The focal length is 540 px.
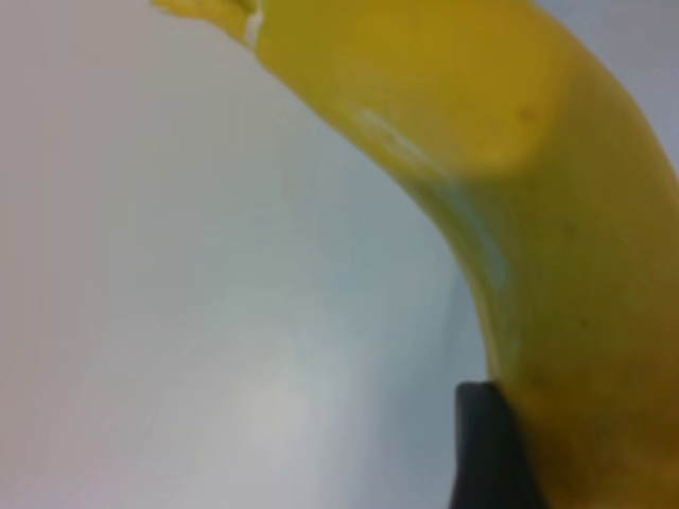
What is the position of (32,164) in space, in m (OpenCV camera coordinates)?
(-0.128, -0.032, 0.227)

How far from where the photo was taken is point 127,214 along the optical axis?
23.0 cm

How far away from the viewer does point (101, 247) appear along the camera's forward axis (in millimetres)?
232

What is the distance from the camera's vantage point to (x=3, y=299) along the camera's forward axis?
23.5 cm

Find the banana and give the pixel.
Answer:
(551,212)

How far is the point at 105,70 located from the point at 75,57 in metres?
0.012

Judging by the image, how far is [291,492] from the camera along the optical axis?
242mm

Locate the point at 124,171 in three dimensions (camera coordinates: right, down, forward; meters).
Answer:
(-0.091, -0.030, 0.228)

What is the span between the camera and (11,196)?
229 millimetres

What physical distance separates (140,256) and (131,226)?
13mm

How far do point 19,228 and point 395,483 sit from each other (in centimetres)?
19.5

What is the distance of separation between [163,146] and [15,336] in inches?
4.12

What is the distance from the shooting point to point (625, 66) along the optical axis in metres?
0.218

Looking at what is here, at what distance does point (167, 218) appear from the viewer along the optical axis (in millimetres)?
230

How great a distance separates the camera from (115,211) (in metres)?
0.230
